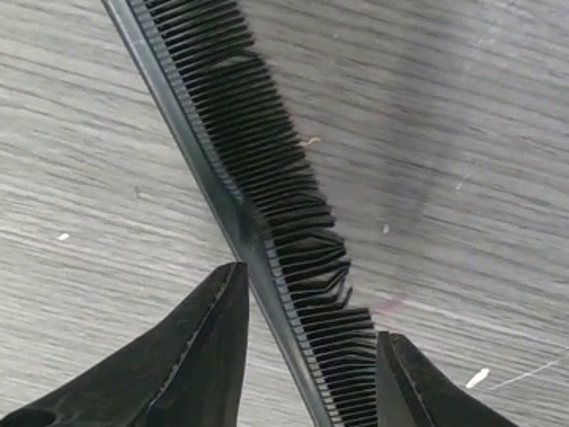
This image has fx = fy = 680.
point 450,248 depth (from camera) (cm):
15.4
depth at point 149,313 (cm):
17.7
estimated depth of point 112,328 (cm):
18.2
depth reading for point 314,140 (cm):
14.3
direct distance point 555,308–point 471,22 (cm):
7.5
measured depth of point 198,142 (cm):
14.4
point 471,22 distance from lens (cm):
12.6
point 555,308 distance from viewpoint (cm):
16.0
